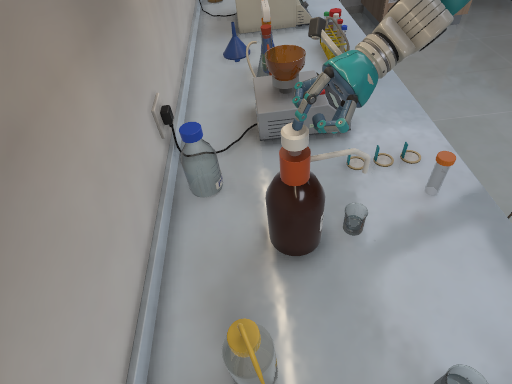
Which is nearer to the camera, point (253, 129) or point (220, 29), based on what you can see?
point (253, 129)

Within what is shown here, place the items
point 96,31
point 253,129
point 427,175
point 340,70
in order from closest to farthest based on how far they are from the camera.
1. point 340,70
2. point 96,31
3. point 427,175
4. point 253,129

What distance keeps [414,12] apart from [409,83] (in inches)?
103.06

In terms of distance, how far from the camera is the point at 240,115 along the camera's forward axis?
102.8cm

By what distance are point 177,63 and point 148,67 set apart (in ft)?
1.169

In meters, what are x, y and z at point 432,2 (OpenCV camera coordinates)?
(0.229, -0.246, 0.415)

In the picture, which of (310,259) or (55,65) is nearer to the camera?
(55,65)

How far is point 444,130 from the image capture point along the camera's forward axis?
7.377 ft

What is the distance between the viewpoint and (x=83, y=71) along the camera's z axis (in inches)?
18.40

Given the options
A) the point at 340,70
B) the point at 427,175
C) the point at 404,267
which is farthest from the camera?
the point at 427,175

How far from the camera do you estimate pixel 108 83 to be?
0.546 meters

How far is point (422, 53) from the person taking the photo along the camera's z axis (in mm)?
3034

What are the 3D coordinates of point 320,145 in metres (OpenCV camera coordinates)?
(0.180, -0.130, 0.892)

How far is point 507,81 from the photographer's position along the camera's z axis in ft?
8.491

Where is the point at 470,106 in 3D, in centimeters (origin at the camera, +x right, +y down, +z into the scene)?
(161.4, -64.3, 240.8)

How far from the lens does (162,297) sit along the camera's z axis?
625 millimetres

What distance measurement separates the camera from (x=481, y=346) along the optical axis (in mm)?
517

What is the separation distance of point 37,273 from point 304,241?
1.415 feet

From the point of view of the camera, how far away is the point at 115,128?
0.553 m

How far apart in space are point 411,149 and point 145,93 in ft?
2.241

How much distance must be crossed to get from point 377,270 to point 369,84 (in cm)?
35.9

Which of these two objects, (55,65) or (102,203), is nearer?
(55,65)

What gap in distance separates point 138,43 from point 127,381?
67.0 centimetres
